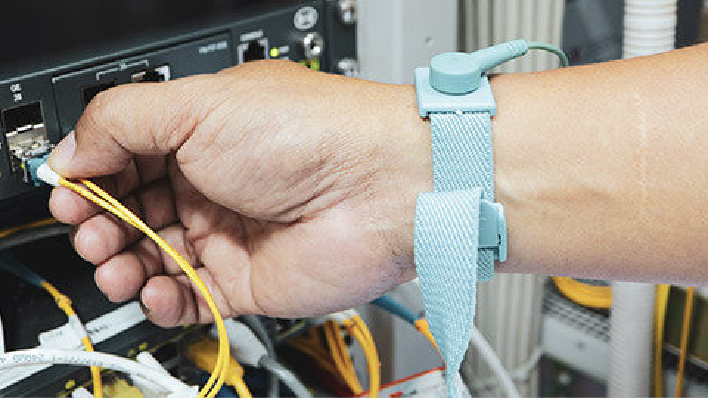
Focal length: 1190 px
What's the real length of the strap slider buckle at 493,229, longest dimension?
2.2 centimeters.
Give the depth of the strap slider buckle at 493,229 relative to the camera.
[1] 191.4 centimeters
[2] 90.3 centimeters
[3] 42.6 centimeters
[3] 42.6 centimeters
